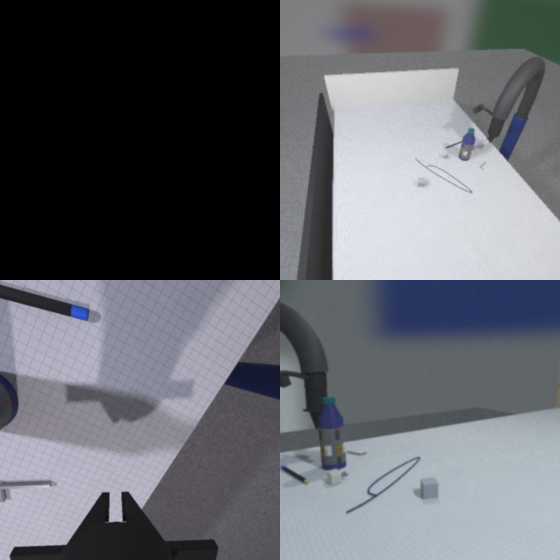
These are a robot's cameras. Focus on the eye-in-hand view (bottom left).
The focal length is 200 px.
Would a 100 millimeters advance of the TCP along its approach vector fall short of the pencil seen at (21, 297)? Yes or no? -> No.
Would a 28 millimeters advance of the TCP along its approach vector fall short of the hex key seen at (19, 486)? Yes or no? -> Yes.
how much do we shift the wrist sideways to center the fingers on the pencil seen at (21, 297)
[millimetres] -> 73 millimeters to the left.
How far left/right must the TCP travel to sit in line with the hex key seen at (19, 486), in millimetres? -> 105 millimeters to the left.
